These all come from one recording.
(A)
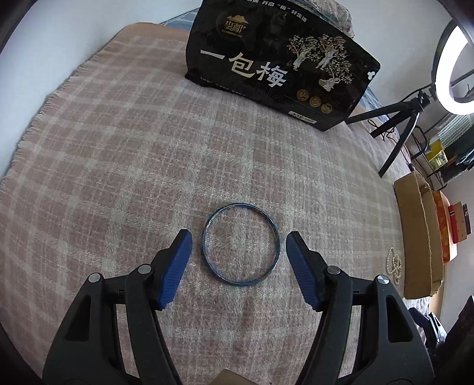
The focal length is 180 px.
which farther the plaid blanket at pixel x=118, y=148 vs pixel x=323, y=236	pixel x=323, y=236
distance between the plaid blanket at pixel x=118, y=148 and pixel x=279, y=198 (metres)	0.16
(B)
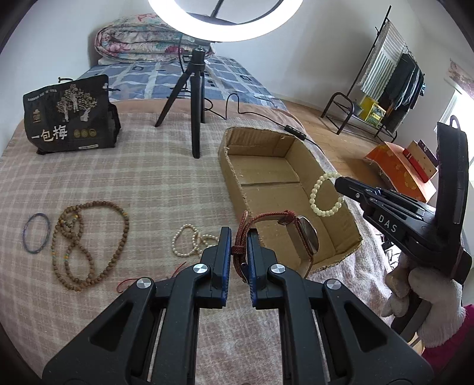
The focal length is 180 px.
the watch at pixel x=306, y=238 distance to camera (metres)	0.11
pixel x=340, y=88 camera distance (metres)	1.72
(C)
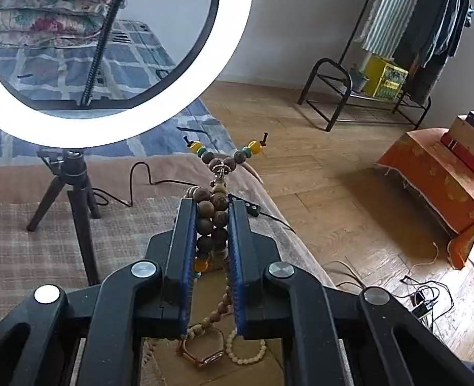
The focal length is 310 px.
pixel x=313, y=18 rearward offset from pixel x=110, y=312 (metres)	1.74
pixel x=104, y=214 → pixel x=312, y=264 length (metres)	0.38
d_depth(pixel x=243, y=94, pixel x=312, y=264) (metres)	1.26
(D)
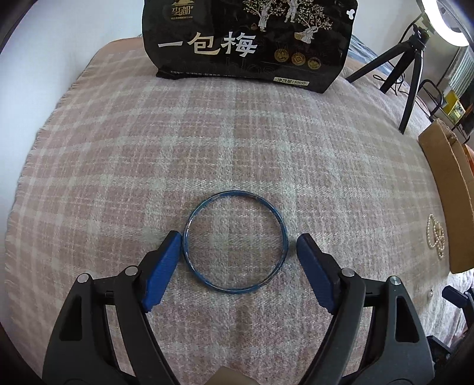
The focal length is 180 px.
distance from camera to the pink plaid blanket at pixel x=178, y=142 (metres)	0.14
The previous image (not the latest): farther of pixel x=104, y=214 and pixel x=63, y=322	pixel x=104, y=214
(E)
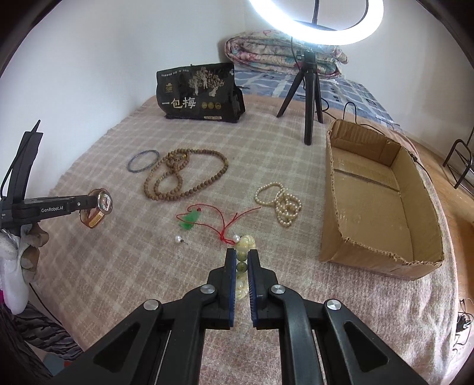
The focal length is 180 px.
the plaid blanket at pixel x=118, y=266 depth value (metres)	0.19
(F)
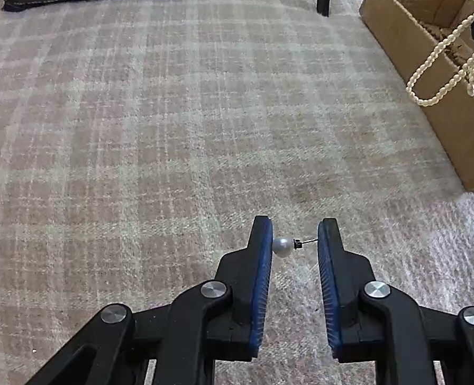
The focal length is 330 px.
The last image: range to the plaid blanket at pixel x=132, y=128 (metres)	0.21
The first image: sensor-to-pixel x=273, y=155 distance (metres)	0.20
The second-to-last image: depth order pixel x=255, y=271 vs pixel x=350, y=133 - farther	pixel x=350, y=133
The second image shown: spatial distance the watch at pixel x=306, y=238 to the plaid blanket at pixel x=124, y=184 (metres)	0.27
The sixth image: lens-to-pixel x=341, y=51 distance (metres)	0.28
